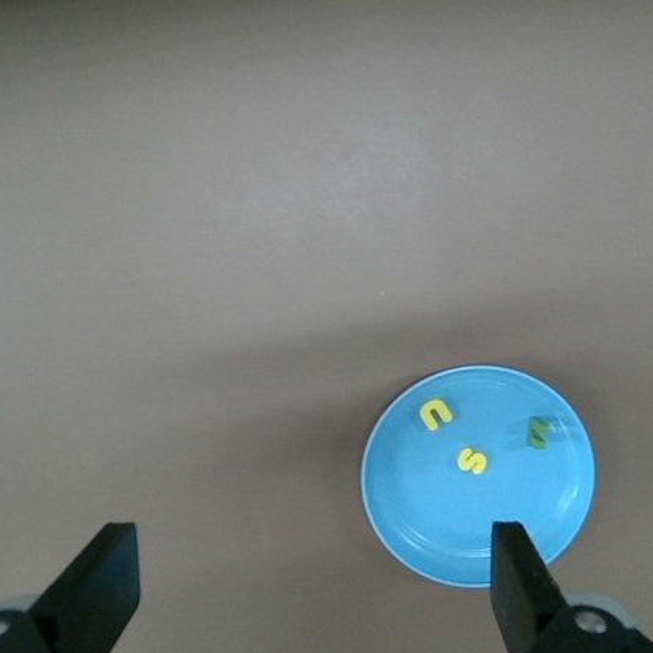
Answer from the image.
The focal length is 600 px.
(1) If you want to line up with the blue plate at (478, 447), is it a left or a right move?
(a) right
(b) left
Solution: (a)
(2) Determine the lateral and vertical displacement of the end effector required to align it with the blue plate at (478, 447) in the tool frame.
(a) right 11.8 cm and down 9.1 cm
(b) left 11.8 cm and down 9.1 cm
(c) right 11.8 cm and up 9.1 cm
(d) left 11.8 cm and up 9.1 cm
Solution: (a)
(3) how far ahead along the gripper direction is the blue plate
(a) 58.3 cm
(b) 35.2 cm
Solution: (b)
